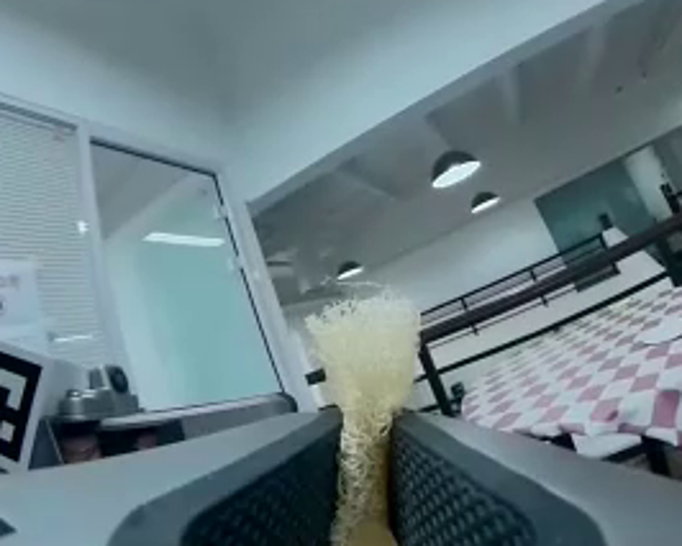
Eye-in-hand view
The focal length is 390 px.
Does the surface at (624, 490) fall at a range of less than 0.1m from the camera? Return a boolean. True
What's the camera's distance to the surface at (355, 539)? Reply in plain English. Around 0.11m.
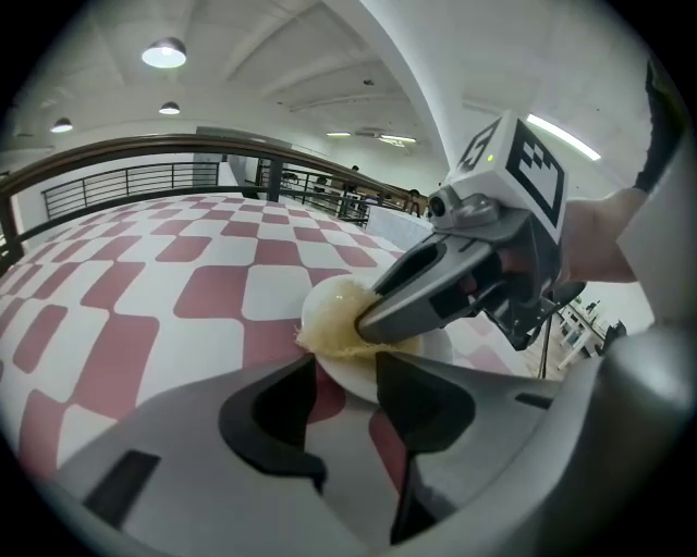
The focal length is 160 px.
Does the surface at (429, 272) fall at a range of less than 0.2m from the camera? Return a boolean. True
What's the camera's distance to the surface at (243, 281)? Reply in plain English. Around 0.16m.
